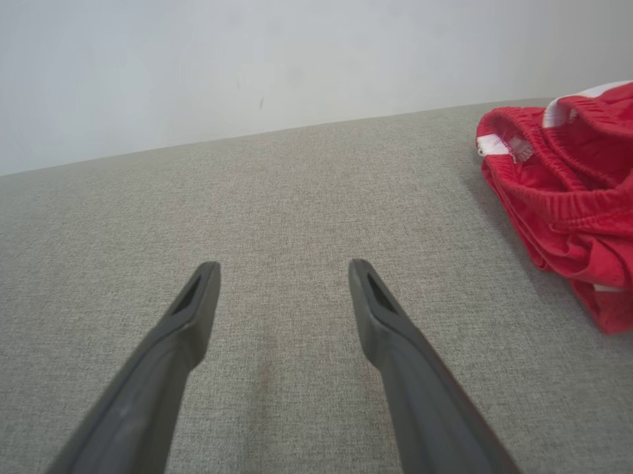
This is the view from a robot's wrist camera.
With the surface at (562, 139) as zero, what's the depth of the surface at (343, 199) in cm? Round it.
It's 6 centimetres farther away.
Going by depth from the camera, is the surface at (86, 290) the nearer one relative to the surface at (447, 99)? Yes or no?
Yes
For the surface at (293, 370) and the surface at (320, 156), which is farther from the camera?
The farther one is the surface at (320, 156).
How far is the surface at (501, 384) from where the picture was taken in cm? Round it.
Somewhere near 14 centimetres.
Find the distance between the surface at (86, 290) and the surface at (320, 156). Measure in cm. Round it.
Close to 21 centimetres.
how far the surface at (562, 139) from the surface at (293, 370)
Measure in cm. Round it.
About 18 centimetres apart.
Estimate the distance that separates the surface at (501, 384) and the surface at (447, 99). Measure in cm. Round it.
Roughly 47 centimetres.
